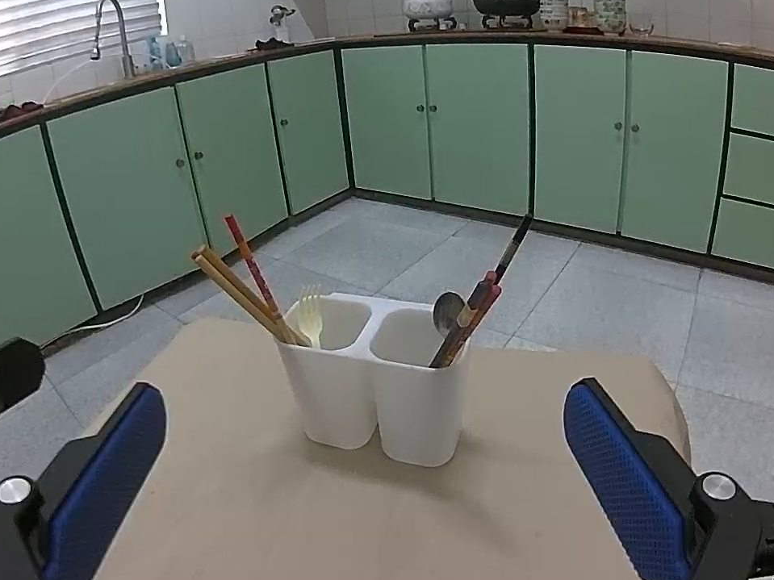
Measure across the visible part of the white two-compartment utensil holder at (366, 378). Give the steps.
Real size ≈ 13.7 cm
Edges: (284, 366), (462, 390)
Apparent size = √((462 - 284)² + (390 - 366)²) = 180 px
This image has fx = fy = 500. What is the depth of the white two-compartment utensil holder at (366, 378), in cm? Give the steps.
Distance from the camera = focal length · real size / apparent size = 500 · 13.7 / 180 = 38.1 cm
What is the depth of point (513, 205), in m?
1.93
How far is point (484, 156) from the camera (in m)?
1.93
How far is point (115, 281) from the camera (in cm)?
154.7
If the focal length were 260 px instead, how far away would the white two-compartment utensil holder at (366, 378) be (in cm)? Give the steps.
Distance from the camera = focal length · real size / apparent size = 260 · 13.7 / 180 = 19.8 cm
